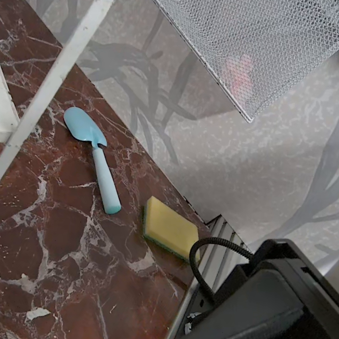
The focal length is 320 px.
At what distance from the camera does the blue shovel at pixel (107, 187) appear? (Unit: centimeters) Leave out the unit.
49.0

Does point (296, 317) fall at a range of less than 5 centimetres from the camera?
no

Along the viewing direction, how far away is the yellow sponge at pixel (167, 226)? (Unit: centimeters) Leave out the unit.
54.7

Point (261, 201) is less than 38 centimetres from camera, true?
no

